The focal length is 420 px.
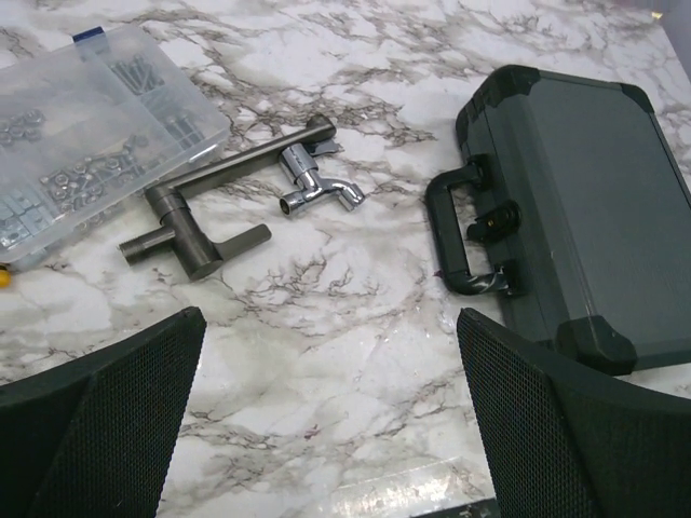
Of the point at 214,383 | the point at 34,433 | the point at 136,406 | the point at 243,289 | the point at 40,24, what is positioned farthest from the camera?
the point at 40,24

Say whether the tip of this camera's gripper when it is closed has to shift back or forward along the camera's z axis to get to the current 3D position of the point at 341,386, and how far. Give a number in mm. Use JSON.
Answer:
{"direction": "forward", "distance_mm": 214}

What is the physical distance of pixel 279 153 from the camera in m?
0.404

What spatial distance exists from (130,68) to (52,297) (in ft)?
0.674

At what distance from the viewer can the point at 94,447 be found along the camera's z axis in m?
0.086

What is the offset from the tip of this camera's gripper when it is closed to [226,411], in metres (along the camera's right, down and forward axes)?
(-0.089, 0.096, 0.179)

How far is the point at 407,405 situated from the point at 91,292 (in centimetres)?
27.7

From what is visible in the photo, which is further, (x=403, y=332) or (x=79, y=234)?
(x=403, y=332)

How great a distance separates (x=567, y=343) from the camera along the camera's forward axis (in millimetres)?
353

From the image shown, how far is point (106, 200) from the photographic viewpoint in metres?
0.330

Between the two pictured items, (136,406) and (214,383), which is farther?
(214,383)

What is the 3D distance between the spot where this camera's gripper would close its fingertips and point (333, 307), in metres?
0.237

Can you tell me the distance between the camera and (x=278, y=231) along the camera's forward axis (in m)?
0.394

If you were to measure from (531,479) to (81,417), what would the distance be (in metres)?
0.095

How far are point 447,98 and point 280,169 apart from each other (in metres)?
0.249

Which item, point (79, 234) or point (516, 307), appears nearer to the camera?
point (79, 234)

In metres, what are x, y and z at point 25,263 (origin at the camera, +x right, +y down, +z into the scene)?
(-0.246, 0.000, 0.318)

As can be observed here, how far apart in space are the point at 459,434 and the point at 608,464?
1.126ft

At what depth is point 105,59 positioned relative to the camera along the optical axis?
0.360m

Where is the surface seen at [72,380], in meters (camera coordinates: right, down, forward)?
(-0.055, 0.023, 0.084)

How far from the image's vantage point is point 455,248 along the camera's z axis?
0.426 metres

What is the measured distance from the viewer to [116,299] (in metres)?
0.331

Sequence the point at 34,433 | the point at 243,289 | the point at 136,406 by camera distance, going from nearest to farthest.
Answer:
the point at 34,433 → the point at 136,406 → the point at 243,289

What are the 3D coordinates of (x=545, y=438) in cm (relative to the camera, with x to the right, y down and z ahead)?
(4.0, 3.6, 8.6)

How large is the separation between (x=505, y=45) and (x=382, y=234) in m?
0.389

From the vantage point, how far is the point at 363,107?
18.91 inches

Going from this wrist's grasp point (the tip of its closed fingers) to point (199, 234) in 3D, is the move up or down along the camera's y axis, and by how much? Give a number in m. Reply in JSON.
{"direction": "up", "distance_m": 0.043}
